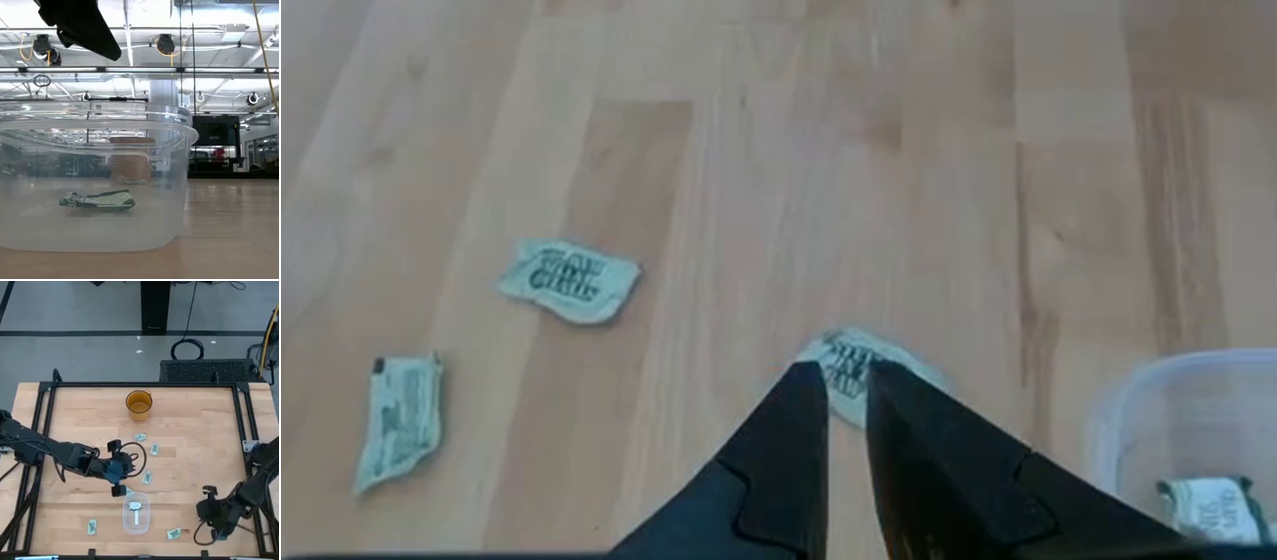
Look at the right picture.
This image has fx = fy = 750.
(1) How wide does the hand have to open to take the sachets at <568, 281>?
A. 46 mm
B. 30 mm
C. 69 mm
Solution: B
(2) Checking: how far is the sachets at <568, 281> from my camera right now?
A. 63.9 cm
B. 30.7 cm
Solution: B
